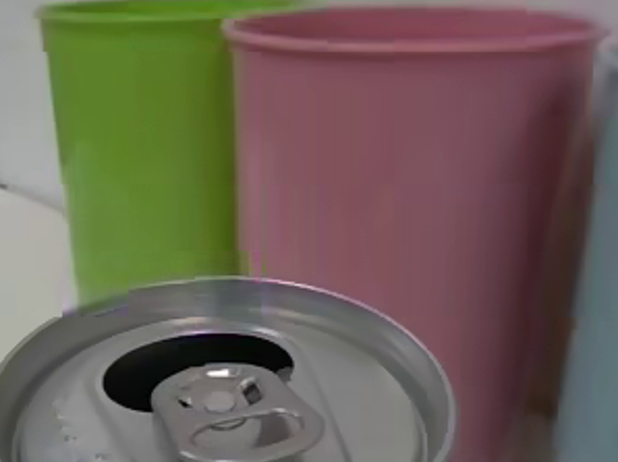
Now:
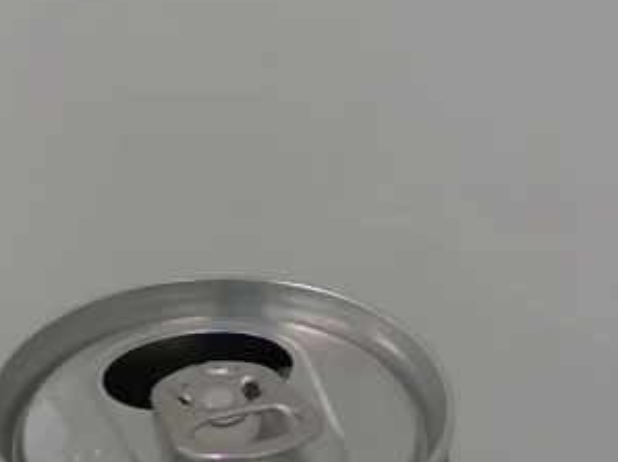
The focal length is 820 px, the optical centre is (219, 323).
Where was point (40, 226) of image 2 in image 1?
out of view
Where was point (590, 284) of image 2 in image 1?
out of view
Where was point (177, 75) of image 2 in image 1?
out of view
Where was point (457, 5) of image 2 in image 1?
out of view
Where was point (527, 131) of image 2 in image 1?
out of view
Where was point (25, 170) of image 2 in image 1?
out of view
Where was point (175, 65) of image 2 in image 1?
out of view
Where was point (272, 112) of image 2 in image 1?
out of view
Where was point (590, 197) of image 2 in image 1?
out of view
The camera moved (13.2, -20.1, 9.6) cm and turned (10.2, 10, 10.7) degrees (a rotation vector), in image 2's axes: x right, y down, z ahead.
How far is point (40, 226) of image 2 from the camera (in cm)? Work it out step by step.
Match in image 1: out of view, so can't triangulate
Estimated depth ≈ 30.1 cm
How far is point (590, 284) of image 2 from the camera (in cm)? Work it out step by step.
Match in image 1: out of view, so can't triangulate
Estimated depth ≈ 21.1 cm
